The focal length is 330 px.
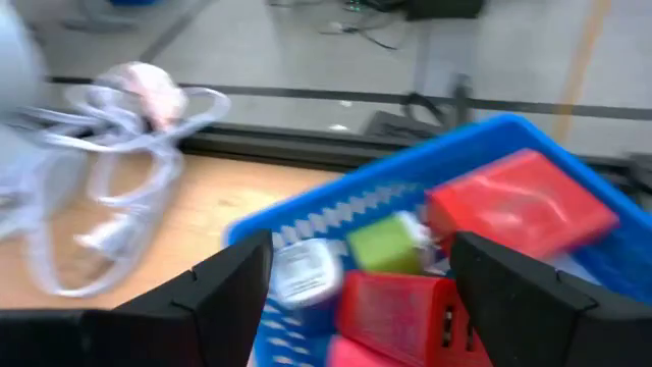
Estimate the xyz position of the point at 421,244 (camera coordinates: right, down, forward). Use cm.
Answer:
(4.0, 2.5, 14.2)

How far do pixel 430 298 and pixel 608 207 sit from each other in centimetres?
8.8

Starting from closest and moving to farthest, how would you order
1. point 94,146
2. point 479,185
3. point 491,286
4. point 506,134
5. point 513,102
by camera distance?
point 491,286 < point 479,185 < point 506,134 < point 94,146 < point 513,102

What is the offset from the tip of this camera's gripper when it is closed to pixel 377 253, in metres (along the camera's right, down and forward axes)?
(0.011, 0.010, 0.032)

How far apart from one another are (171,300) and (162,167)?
191mm

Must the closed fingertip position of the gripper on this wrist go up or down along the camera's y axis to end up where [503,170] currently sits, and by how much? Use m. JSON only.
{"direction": "up", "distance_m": 0.025}

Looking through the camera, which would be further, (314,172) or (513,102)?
(513,102)

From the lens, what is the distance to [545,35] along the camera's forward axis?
1589 mm

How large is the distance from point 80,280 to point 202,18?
2.424 m

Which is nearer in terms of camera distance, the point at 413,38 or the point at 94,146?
the point at 94,146

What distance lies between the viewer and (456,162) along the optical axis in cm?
17.0

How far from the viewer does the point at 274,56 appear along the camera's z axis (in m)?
1.780

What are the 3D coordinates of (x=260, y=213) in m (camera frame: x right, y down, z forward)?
(-0.030, 0.012, 0.146)

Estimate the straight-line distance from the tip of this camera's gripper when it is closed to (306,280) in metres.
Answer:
0.035

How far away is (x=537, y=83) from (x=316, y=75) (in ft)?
3.192

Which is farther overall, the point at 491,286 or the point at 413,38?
the point at 413,38

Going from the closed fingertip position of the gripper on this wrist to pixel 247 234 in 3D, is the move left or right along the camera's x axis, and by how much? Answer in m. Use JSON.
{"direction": "left", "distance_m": 0.045}

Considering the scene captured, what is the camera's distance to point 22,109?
21.7 cm

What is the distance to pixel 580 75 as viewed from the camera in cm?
136.7

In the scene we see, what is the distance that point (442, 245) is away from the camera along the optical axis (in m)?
0.143

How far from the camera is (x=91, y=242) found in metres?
0.191

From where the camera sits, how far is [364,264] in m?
0.138

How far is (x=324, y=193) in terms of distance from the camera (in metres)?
0.152

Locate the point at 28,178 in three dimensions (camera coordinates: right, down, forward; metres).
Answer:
(-0.192, -0.004, 0.210)

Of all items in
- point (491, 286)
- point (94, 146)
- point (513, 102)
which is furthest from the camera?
point (513, 102)

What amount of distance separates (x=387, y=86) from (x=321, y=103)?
12.31 inches

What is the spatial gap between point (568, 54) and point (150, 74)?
180.4 centimetres
